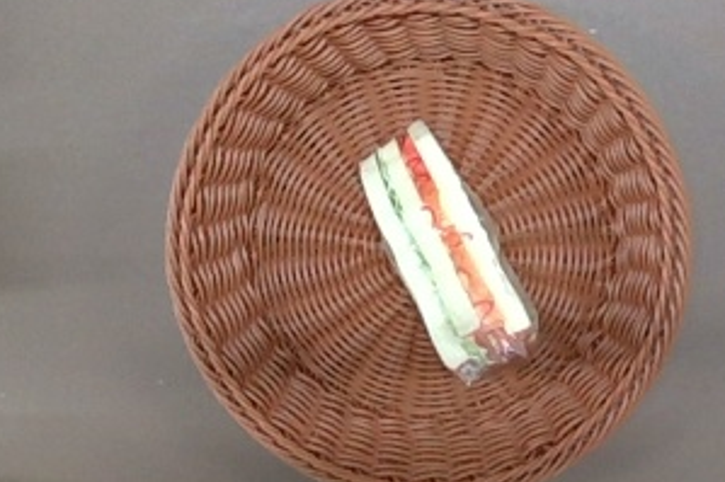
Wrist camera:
### Which way, left or right, should the sandwich be dragged across the image to reach the basket @ 233,262?
left

### Does the basket @ 233,262 have a width above 20 inches? Write 1 for yes and 0 for no.
0

